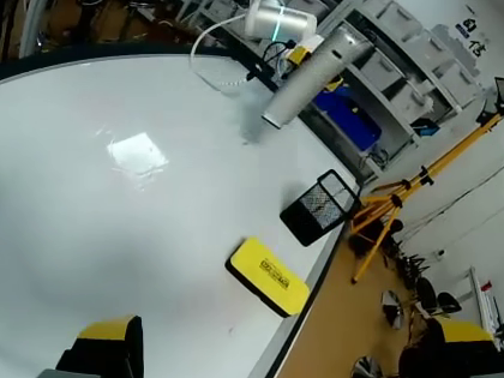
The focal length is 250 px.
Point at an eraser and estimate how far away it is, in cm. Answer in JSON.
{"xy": [268, 275], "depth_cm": 30.1}
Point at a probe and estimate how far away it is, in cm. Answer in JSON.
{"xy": [307, 79], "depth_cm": 31.9}
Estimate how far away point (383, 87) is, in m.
1.610
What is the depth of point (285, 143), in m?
0.582
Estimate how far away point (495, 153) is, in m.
1.793
